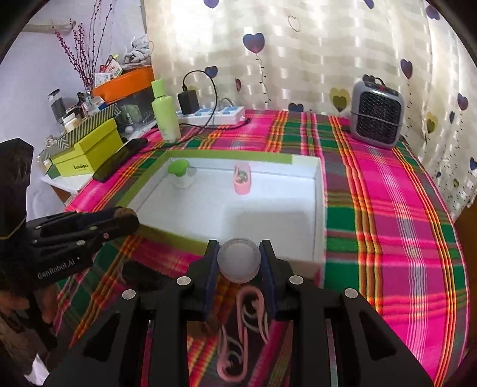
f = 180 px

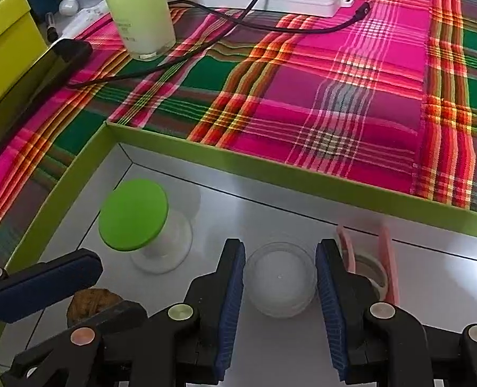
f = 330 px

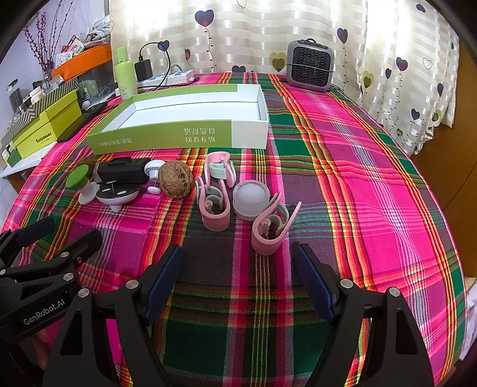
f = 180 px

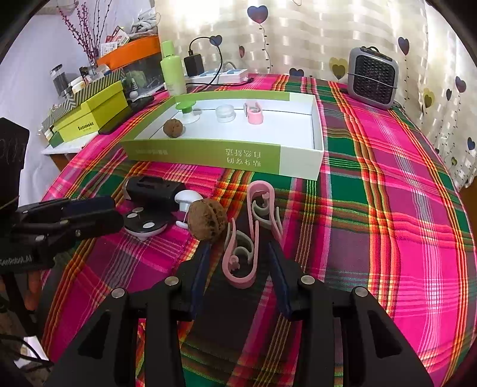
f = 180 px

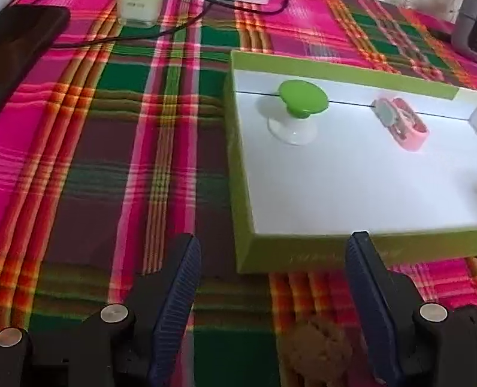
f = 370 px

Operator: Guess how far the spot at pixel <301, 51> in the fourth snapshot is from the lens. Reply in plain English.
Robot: Its depth is about 38.0 centimeters.
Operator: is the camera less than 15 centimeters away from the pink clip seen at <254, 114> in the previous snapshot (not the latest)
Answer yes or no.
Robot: No.
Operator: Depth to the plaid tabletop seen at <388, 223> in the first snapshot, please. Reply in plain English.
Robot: I'd say 16.9 centimeters.
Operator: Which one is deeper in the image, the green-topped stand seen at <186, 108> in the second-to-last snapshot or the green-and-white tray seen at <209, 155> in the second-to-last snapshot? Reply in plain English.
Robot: That's the green-topped stand.
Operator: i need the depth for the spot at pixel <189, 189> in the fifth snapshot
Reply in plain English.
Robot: About 20.2 centimeters from the camera.
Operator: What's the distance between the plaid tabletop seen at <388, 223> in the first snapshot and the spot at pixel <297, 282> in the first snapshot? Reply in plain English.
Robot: The distance is about 18.5 centimeters.
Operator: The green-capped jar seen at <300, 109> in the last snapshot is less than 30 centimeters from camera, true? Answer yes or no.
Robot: Yes.
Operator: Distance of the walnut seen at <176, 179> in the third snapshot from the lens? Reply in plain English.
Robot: That's 13.4 centimeters.
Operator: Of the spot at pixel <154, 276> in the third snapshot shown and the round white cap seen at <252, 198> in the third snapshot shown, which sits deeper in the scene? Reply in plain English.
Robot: I think the round white cap seen at <252, 198> in the third snapshot shown.
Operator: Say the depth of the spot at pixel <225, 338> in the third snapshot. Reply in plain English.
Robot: Somewhere near 8.3 centimeters.
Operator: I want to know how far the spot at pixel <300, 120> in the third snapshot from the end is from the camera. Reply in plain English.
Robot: Maybe 24.7 centimeters.
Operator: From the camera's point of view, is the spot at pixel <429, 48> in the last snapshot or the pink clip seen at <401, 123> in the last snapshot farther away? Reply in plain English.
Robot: It's the spot at pixel <429, 48> in the last snapshot.
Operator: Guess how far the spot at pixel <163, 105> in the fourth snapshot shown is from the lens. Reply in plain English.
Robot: I'd say 26.3 centimeters.
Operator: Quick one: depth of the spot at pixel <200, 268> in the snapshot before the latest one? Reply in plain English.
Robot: About 8.9 centimeters.
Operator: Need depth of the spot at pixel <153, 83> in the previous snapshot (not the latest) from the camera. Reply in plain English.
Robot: The camera is 52.0 centimeters from the spot at pixel <153, 83> in the previous snapshot (not the latest).
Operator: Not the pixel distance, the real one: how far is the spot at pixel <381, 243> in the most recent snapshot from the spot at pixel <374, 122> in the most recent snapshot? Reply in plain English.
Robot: 13.7 centimeters
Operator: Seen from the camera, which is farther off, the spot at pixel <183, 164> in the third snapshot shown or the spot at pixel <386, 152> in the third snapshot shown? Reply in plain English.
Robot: The spot at pixel <386, 152> in the third snapshot shown is more distant.
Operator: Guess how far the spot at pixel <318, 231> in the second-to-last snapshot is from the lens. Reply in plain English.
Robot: Estimated at 12.9 centimeters.
